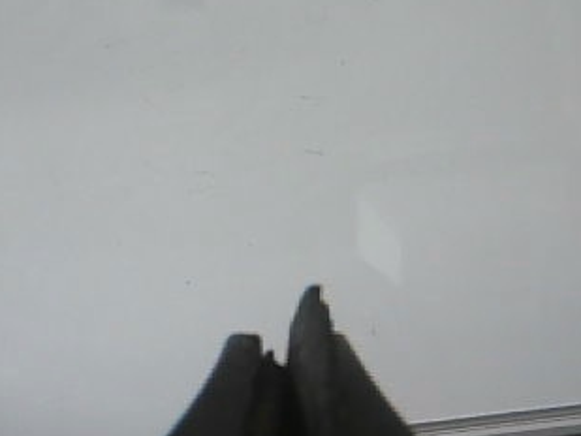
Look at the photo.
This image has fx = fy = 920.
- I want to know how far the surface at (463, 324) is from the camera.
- 43.1 centimetres
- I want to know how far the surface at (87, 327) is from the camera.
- 42.0 centimetres
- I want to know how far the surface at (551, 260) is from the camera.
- 41.6 centimetres
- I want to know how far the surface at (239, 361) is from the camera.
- 11.6 centimetres
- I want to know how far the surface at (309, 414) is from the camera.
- 10.4 centimetres
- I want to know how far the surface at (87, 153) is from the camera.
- 37.7 centimetres
